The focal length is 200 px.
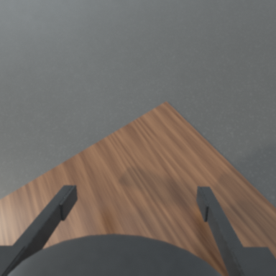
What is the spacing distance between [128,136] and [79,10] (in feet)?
1.189

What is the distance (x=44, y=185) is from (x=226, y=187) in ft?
0.592

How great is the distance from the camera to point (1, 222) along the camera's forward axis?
7.92 inches

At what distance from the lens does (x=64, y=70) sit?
1.069ft

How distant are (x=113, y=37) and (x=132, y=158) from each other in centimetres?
24.5

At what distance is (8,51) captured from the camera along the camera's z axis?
0.392m

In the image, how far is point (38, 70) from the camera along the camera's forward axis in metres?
0.339

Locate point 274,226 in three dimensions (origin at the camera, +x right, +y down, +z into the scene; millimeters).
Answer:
(108, 70, 149)

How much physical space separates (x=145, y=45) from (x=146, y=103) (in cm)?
12.6

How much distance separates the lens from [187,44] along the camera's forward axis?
0.996ft

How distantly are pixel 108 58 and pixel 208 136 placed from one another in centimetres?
20.9

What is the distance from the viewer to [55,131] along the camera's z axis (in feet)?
0.843

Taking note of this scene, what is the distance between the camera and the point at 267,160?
18.1 centimetres

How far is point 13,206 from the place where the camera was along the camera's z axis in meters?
0.208

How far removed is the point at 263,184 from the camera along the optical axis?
0.170 meters

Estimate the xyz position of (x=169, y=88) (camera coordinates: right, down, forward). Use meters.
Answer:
(0.041, -0.064, 0.259)

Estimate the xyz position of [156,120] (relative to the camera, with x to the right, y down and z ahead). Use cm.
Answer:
(2.2, -2.0, 23.1)
